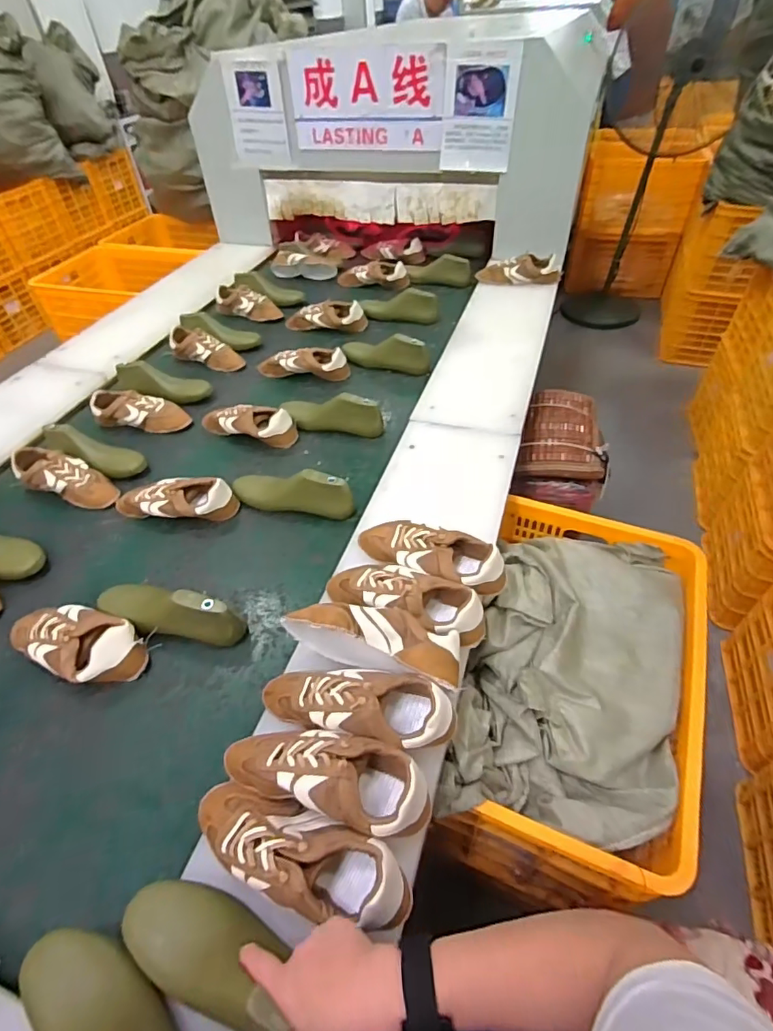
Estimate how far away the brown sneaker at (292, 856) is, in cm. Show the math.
Edges: (198, 820), (410, 908)
Actual size parallel to the image plane ≈ 24.2 cm
Size in pixels = sqrt((410 - 198)^2 + (908 - 820)^2) = 230 px
Focal length ≈ 500 px
Distance from the camera = focal length * actual size / size in pixels = 500 * 24.2 / 230 = 52.6 cm
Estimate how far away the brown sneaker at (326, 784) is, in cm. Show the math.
Edges: (229, 747), (428, 819)
Actual size parallel to the image plane ≈ 24.6 cm
Size in pixels = sqrt((428 - 229)^2 + (819 - 747)^2) = 212 px
Distance from the camera = focal length * actual size / size in pixels = 500 * 24.6 / 212 = 58.0 cm
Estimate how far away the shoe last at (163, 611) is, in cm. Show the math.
Edges: (96, 601), (247, 625)
Actual size parallel to the image plane ≈ 24.5 cm
Size in pixels = sqrt((247 - 96)^2 + (625 - 601)^2) = 153 px
Distance from the camera = focal length * actual size / size in pixels = 500 * 24.5 / 153 = 80.1 cm
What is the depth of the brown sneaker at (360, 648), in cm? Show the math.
Edges: (283, 618), (460, 660)
Actual size parallel to the image plane ≈ 24.9 cm
Size in pixels = sqrt((460 - 283)^2 + (660 - 618)^2) = 182 px
Distance from the camera = focal length * actual size / size in pixels = 500 * 24.9 / 182 = 68.4 cm
